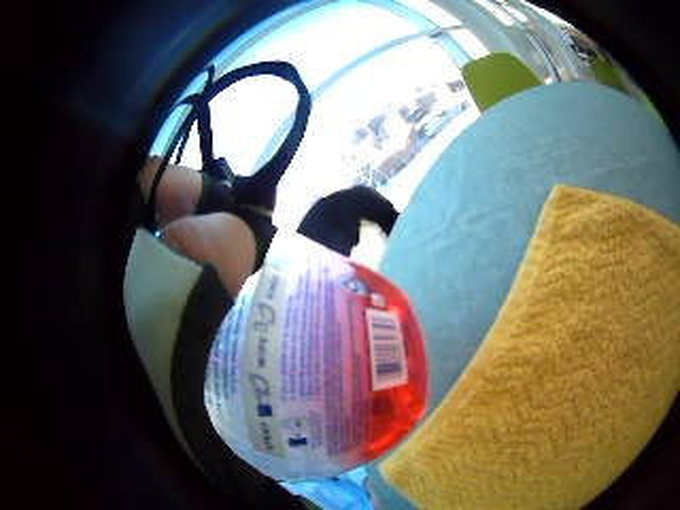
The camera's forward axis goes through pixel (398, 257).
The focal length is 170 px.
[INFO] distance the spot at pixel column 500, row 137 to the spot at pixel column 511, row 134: 2 cm
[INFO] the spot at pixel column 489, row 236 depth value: 17 cm
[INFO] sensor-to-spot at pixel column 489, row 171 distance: 20 cm
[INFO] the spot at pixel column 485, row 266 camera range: 16 cm
